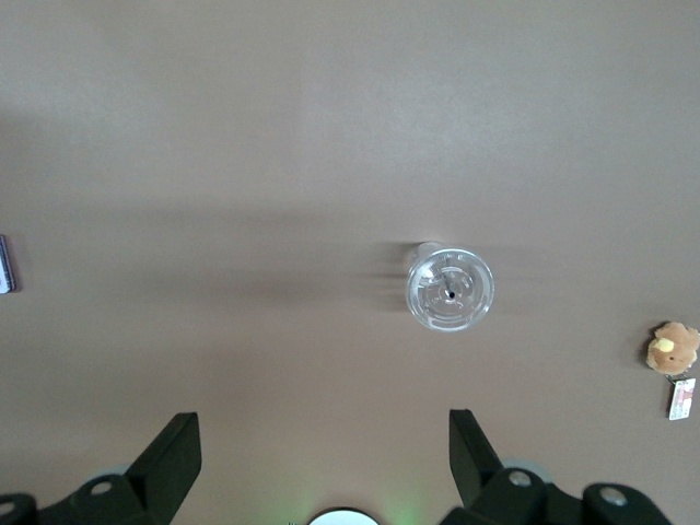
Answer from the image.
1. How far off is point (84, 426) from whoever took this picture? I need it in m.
approximately 0.684 meters
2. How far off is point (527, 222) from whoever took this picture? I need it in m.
approximately 0.592 meters
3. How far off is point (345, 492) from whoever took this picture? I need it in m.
approximately 0.707 meters
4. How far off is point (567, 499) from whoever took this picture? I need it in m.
approximately 0.103 meters
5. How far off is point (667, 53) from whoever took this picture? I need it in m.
approximately 0.536 meters
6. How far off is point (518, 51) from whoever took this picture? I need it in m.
approximately 0.539 meters
